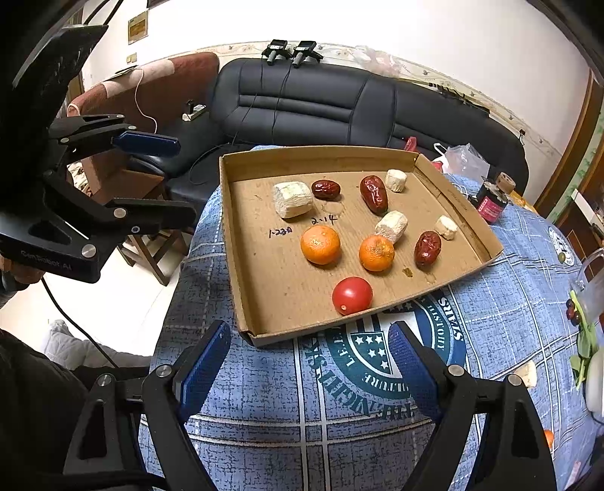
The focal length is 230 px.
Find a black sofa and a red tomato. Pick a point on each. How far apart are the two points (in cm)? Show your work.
Black sofa: pixel (339, 101), depth ~ 90.6 cm
Red tomato: pixel (351, 295), depth ~ 16.5 cm
Difference across the image ~ 77.9 cm
Depth difference = 90.6 - 16.5 = 74.1 cm
Distance = sqrt(difference across the image**2 + depth difference**2) = sqrt(77.9**2 + 74.1**2) = 107.5 cm
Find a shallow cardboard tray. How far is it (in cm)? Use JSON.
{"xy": [320, 160], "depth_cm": 28.1}
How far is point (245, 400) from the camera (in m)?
0.132
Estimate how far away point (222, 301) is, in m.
0.173
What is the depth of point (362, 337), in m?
0.177
